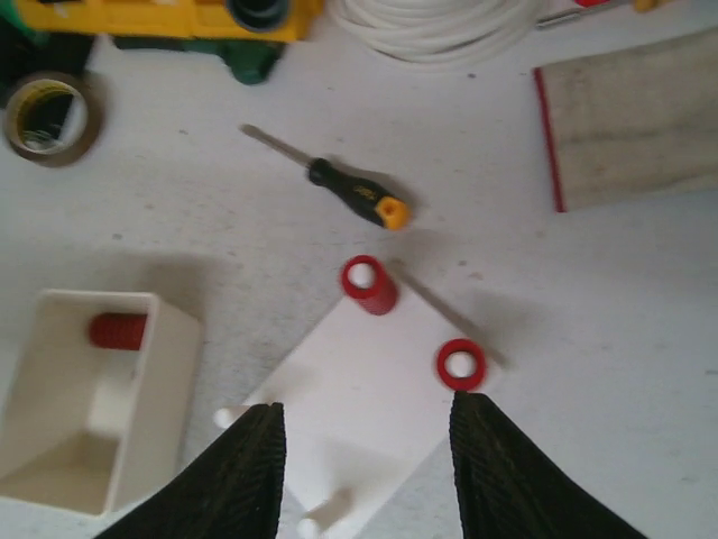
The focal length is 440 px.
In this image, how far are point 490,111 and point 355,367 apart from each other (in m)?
0.237

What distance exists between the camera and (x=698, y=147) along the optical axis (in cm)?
30.3

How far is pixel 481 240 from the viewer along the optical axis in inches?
13.12

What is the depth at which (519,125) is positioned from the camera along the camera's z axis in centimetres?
35.4

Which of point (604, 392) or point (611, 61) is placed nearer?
point (604, 392)

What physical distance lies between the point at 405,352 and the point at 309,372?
73 millimetres

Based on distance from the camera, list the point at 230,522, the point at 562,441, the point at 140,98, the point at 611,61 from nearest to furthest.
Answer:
the point at 230,522, the point at 562,441, the point at 611,61, the point at 140,98

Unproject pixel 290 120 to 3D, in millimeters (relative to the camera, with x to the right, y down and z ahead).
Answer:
(-62, -139, 412)

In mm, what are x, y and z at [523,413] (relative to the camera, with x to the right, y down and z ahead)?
(112, 98, 290)

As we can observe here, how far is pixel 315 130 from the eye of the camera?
40.1 cm

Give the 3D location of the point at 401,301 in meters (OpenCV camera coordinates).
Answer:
(0.034, 0.025, 0.329)

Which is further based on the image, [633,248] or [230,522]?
[633,248]

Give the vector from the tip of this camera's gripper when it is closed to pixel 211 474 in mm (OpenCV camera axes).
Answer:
(-22, -3, -33)

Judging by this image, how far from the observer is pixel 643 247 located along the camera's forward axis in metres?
0.301

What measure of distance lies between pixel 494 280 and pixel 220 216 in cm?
24.6

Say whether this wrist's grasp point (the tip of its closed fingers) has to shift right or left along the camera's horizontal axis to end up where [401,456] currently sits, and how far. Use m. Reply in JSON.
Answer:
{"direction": "right", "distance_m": 0.029}

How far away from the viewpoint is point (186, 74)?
463 mm

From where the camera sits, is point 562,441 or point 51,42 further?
point 51,42

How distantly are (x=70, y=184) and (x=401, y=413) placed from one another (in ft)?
1.364

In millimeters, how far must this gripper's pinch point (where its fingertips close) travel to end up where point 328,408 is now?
226

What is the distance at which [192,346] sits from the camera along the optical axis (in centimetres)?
34.5

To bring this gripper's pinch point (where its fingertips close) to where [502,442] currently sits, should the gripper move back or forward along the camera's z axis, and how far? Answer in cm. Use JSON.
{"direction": "back", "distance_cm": 2.6}

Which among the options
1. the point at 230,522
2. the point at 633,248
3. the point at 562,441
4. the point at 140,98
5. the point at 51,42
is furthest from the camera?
the point at 51,42

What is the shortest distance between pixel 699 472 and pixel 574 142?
0.765 feet

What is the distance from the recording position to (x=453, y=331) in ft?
1.036

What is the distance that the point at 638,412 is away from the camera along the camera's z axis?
27.5cm

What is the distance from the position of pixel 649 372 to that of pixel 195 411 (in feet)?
1.082
